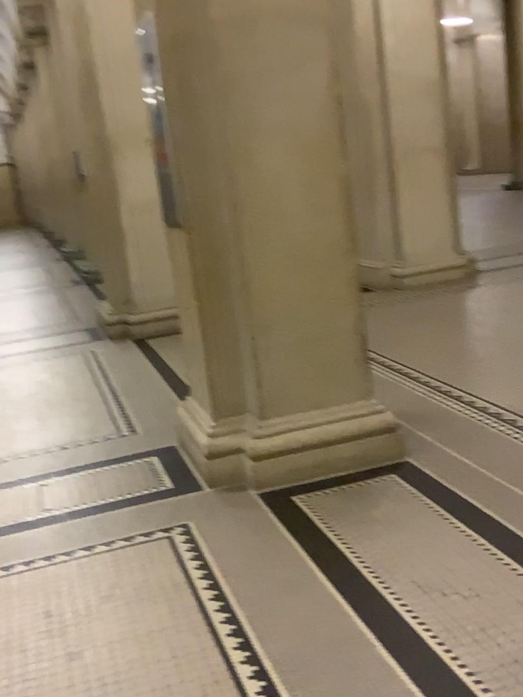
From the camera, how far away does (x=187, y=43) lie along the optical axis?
11.7 feet

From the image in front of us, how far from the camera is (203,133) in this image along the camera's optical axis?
3641 mm

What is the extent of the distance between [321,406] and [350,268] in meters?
0.64

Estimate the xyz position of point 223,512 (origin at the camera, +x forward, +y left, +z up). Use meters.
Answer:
(3.63, 0.16, -0.68)

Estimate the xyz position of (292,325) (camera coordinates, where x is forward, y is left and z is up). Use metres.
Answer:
(3.82, -0.14, 0.10)

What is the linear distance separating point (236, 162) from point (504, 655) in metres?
2.18

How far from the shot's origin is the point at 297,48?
361 centimetres

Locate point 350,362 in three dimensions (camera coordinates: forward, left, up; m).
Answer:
(3.92, -0.40, -0.06)

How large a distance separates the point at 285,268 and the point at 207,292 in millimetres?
397

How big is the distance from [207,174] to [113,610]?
6.01 ft

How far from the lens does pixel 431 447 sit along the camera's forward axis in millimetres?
4028

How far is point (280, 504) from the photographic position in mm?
3641

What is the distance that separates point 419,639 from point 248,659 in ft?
1.62

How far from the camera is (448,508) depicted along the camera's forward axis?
133 inches

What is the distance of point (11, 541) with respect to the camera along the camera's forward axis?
3559 mm

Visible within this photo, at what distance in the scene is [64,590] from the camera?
3084mm

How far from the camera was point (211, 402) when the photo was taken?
4047mm
